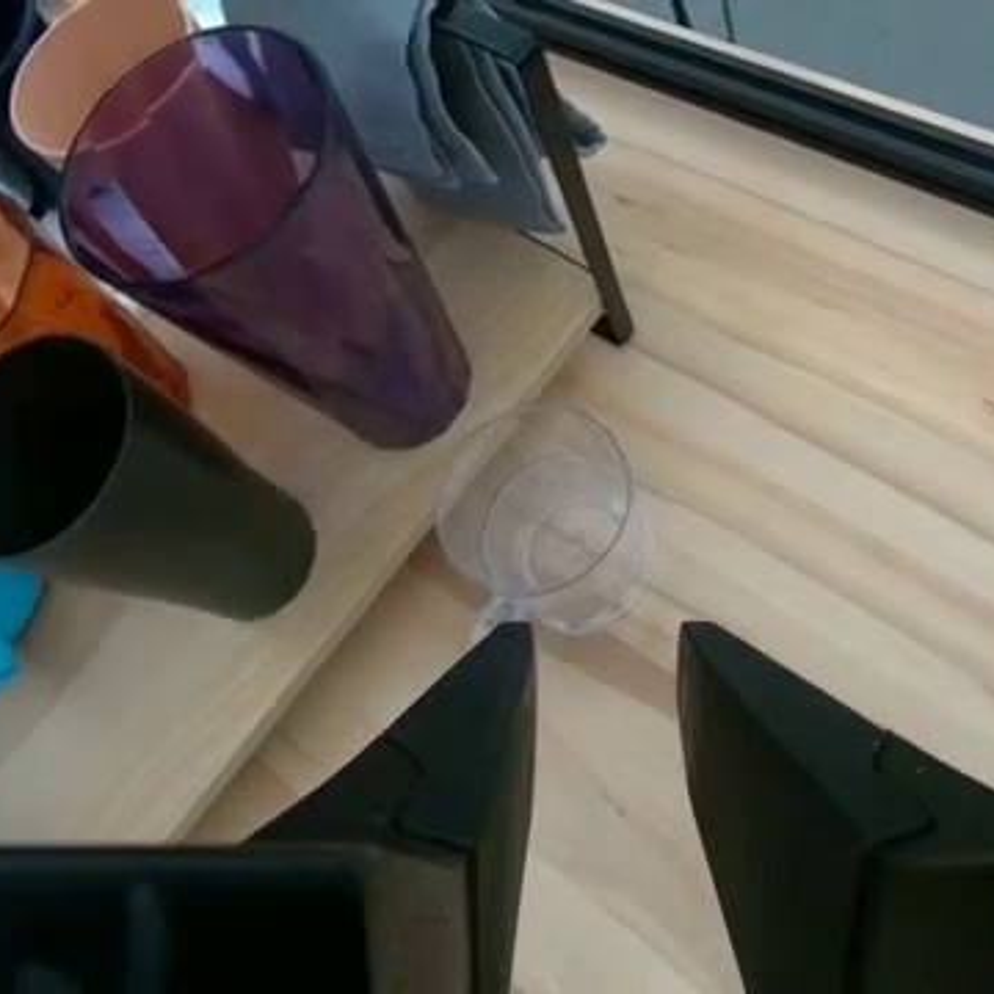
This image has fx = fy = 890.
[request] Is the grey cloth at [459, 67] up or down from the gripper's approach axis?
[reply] Up.
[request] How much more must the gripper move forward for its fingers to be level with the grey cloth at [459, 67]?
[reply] 0.230 meters.
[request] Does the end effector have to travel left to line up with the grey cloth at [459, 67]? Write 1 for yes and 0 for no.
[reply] 1
